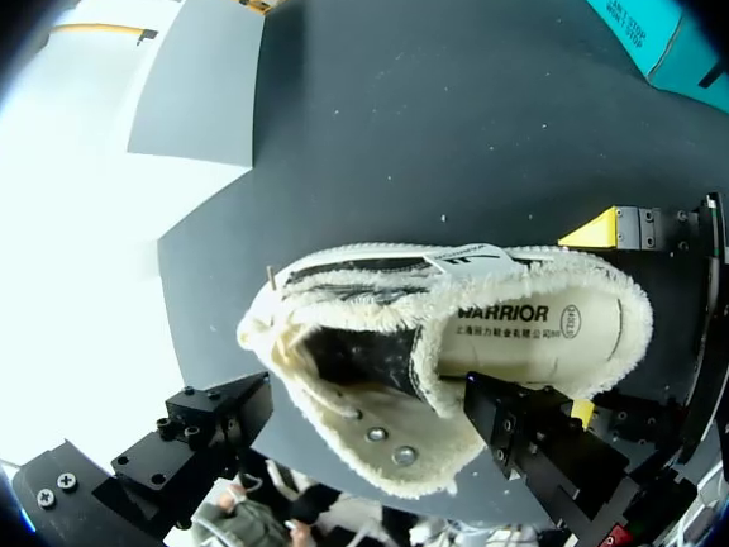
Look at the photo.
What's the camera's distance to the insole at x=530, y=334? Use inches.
about 4.7 inches
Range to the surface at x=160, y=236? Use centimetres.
about 42.4 centimetres
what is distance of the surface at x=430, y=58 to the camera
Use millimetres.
about 150 millimetres
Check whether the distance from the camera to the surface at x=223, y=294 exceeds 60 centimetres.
no
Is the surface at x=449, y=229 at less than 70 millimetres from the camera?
no
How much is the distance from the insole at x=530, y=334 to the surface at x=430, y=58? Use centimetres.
about 20.2 centimetres
